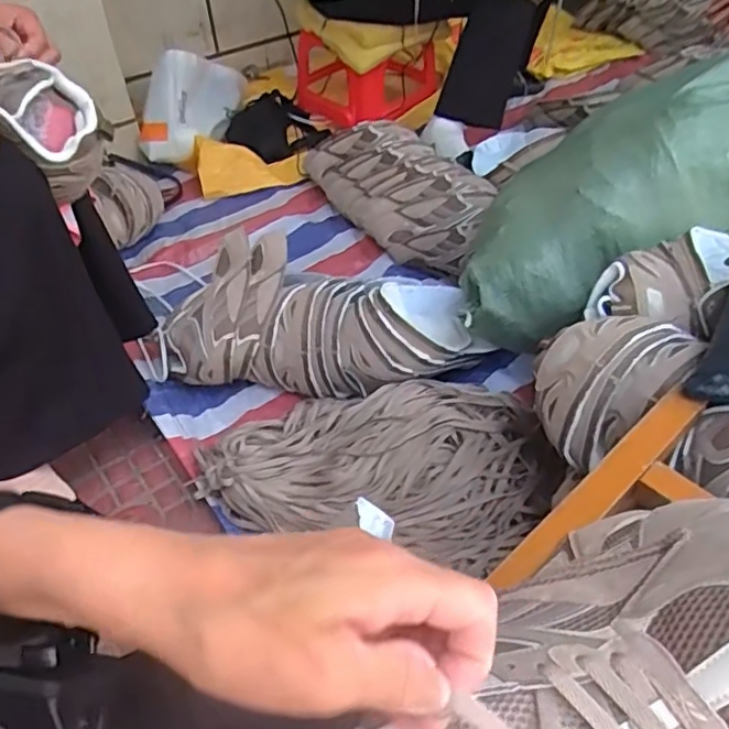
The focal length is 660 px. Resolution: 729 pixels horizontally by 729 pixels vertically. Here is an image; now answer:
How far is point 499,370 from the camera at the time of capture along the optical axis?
110.6cm

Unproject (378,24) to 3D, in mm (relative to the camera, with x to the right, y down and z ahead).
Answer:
(33, -817, 1589)

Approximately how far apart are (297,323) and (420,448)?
11.04 inches

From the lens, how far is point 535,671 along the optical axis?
0.272m

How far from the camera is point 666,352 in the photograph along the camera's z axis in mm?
686

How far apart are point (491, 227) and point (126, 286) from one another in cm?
55.5

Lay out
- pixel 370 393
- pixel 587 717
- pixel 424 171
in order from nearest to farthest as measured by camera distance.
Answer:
pixel 587 717 < pixel 370 393 < pixel 424 171

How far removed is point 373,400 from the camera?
0.944m

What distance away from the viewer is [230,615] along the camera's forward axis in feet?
0.655

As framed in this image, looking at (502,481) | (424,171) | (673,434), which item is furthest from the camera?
(424,171)

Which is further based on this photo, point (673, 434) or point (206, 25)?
point (206, 25)

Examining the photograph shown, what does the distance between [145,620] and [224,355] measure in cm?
81.2

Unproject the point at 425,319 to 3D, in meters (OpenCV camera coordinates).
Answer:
(0.102, -0.074, 1.098)

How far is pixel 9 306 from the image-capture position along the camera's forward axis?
0.724m

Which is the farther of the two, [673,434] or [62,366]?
[62,366]

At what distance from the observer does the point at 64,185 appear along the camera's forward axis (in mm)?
765

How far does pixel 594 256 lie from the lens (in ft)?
3.032

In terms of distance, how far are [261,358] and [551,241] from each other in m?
0.462

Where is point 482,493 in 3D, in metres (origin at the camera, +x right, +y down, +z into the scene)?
(0.152, 0.166, 0.846)

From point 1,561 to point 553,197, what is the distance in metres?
0.905

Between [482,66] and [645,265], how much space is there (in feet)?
3.453

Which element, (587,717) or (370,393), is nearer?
(587,717)

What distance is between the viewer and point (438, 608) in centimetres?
22.8
